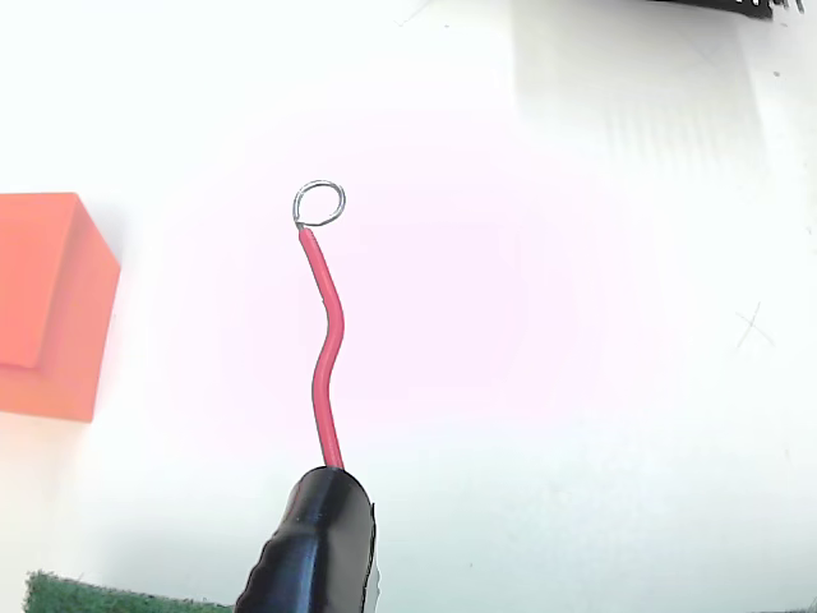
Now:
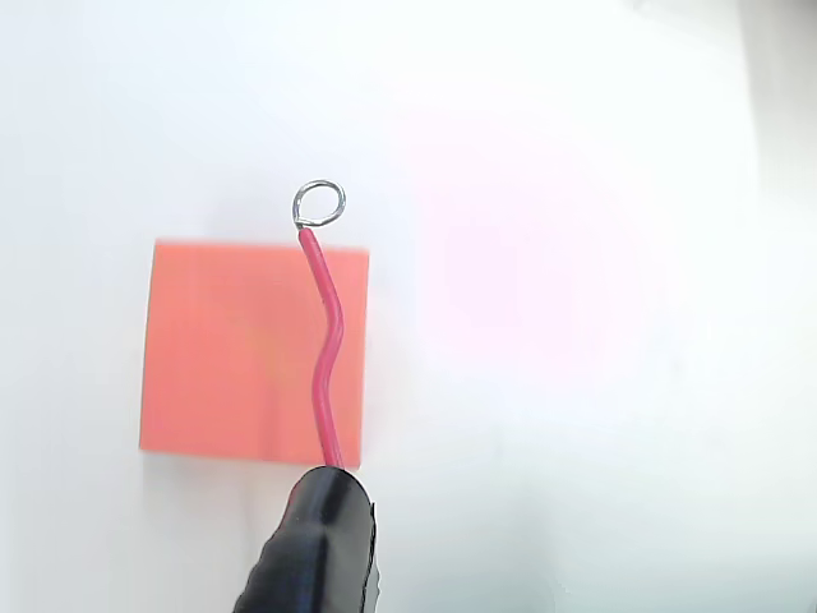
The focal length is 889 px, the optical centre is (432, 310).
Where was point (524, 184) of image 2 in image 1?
[269, 171]
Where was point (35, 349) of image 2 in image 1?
out of view
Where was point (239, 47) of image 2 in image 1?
[63, 89]
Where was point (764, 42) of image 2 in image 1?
[536, 35]
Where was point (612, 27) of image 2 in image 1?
[375, 40]
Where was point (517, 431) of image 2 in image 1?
[236, 382]
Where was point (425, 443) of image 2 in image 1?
[151, 391]
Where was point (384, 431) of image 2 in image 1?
[119, 380]
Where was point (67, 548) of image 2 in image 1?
out of view
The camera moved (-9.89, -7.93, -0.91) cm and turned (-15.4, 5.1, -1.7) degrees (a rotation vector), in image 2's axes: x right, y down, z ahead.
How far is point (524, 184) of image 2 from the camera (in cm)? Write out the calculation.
Match in image 1: (269, 171)
Lens distortion: small
Without the rotation = (269, 171) rotated by (15.4, -5.1, 1.7) degrees = (176, -104)
Disparity in x = 176 - 524 = -348 px
Pixels from centre = 176 - 432 = -256 px
Depth = (focal length · move right - pixels from centre · move ahead) / disparity = (889 · (-9.89) - (-256) · (-0.91)) / (-348) = (-8792.21 - 232.96) / (-348) = -9025.17 / (-348) = 25.9 cm
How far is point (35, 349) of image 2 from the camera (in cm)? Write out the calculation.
Match in image 1: out of view, so can't triangulate
Depth by eye ≈ 23.6 cm
